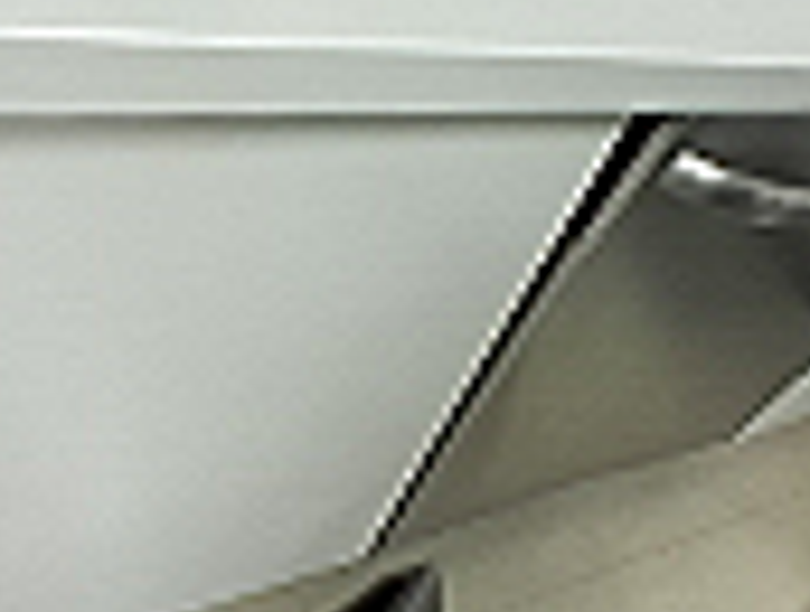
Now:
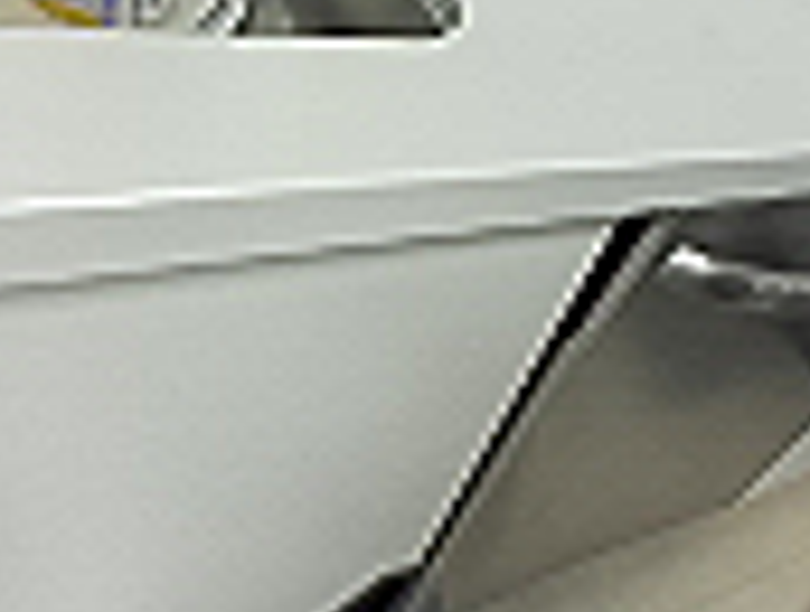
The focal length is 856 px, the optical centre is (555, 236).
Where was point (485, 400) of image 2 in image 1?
[494, 292]
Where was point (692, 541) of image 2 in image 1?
[688, 475]
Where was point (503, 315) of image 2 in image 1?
[512, 209]
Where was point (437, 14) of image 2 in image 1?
out of view
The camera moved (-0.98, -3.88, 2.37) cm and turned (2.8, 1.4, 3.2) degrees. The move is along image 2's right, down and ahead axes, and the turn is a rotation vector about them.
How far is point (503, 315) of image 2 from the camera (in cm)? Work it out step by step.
Match in image 1: (512, 209)
Lens distortion: small
With the camera's turn undone = (512, 209) rotated by (-2.8, -1.4, -3.2) degrees = (491, 254)
Disparity in y = 254 − 315 = -61 px
Pixels from centre = 254 − 236 = 18 px
Depth = (focal length × move down − pixels from centre × move ahead) / disparity = (856 × (-3.88) − 18 × 2.37) / (-61) = (-3321.28 − 42.66) / (-61) = -3363.94 / (-61) = 55.1 cm
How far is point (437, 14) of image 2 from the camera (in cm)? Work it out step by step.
Match in image 1: out of view, so can't triangulate
Estimated depth ≈ 50.8 cm
